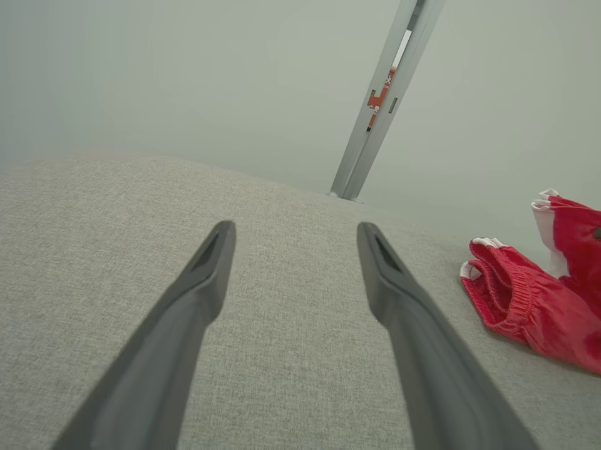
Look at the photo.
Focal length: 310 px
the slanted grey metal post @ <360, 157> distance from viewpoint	0.745 m
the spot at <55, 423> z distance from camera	0.150 m
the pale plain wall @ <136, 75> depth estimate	0.629 m
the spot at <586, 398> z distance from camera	0.265 m
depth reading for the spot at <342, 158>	0.744 m
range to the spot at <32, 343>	0.175 m
